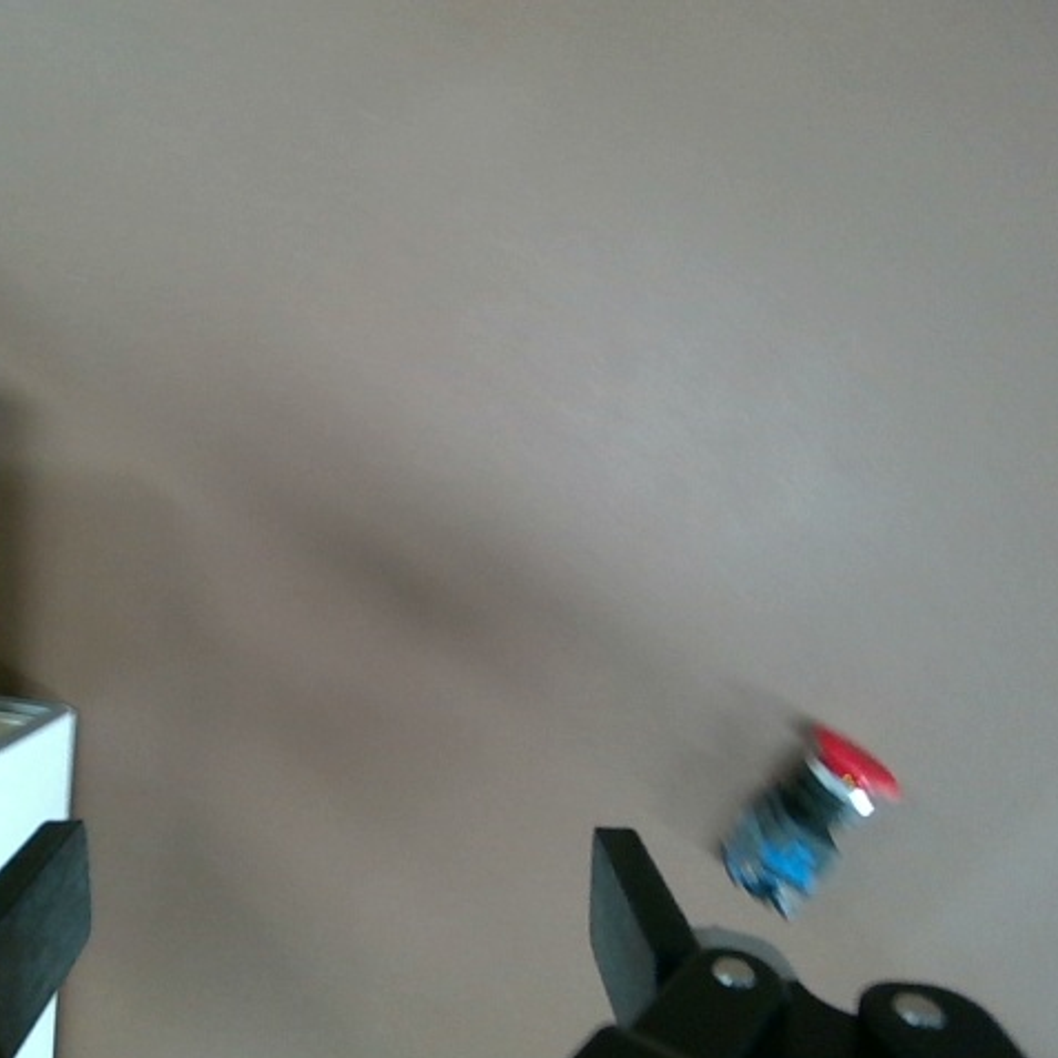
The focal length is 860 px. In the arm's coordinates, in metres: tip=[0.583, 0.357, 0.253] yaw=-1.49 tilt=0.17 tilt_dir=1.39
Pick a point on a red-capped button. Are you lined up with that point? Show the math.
Red-capped button: at (839, 753)
Spot straight below the gripper: (463, 620)
Gap right in the image ≈ 0.164 m
Gap up in the image ≈ -0.050 m
Image right, in the arm's axes = (cos(yaw), sin(yaw)) = (cos(-1.49), sin(-1.49)) = (0.081, -0.997)
Image up, in the arm's axes = (-sin(yaw), cos(yaw)) = (0.997, 0.081)
Move = gap right × image right + gap up × image up = 0.164 × (0.081, -0.997) + (-0.050) × (0.997, 0.081) = (-0.037, -0.168) m
Goal = tip + move = (0.583, 0.357) + (-0.037, -0.168) = (0.546, 0.189) m
Distance to move = √((-0.037)² + (-0.168)²) = 0.172 m
Lined up (within 0.02 m)? 0.172 ≥ 0.02, so no
